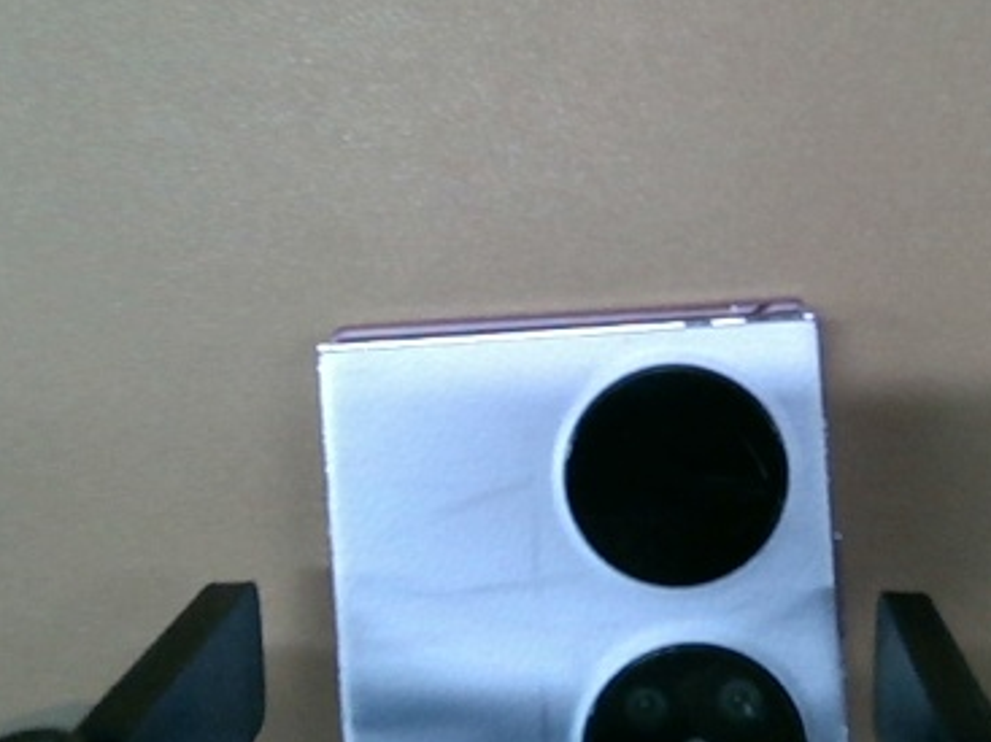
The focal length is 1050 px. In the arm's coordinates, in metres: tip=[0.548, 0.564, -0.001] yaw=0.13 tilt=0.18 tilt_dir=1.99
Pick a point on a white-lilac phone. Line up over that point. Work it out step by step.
White-lilac phone: pixel (579, 597)
Spot straight below the gripper: (578, 616)
Error right in the image: about 0.002 m
Error up in the image: about 0.009 m
Image right, in the arm's axes = (cos(yaw), sin(yaw)) = (cos(0.13), sin(0.13)) = (0.992, 0.130)
Image up, in the arm's axes = (-sin(yaw), cos(yaw)) = (-0.130, 0.992)
Move = error right * image right + error up * image up = 0.002 * (0.992, 0.130) + 0.009 * (-0.130, 0.992) = (0.001, 0.009) m
New position = tip + move = (0.548, 0.564) + (0.001, 0.009) = (0.549, 0.573) m
Length of the move = sqrt(0.001^2 + 0.009^2) = 0.009 m
Lined up to begin with (within 0.02 m)? 0.009 < 0.02, so yes
